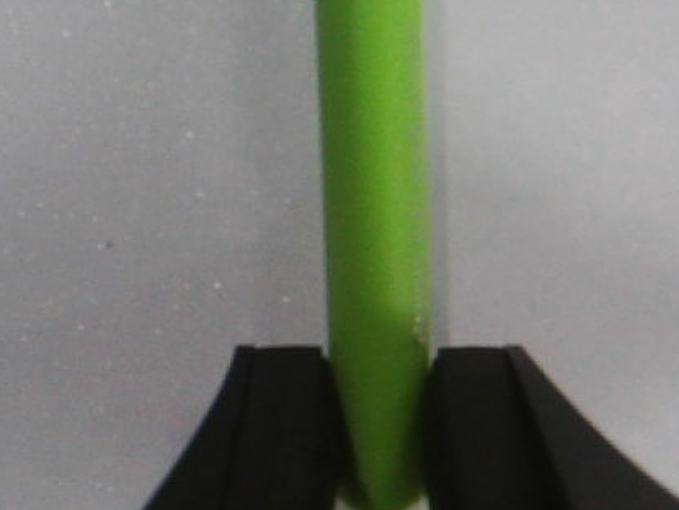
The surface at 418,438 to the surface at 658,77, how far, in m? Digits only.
0.065

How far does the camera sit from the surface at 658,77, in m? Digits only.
0.120

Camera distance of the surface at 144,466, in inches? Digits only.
5.2

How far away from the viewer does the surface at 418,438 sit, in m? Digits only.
0.112

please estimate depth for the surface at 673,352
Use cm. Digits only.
12.6

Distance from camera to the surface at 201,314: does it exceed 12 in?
No.

